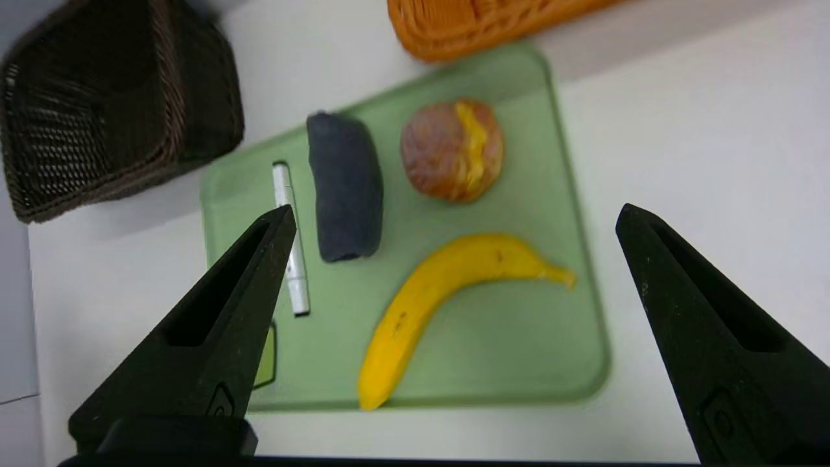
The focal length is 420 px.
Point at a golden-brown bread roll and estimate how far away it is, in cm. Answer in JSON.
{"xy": [450, 137], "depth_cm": 29.0}
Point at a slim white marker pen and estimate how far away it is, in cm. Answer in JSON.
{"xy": [283, 193], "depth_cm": 40.7}
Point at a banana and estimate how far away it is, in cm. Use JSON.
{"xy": [491, 257], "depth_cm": 29.6}
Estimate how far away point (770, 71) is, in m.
0.26
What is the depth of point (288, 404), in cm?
41.2
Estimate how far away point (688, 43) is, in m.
0.28
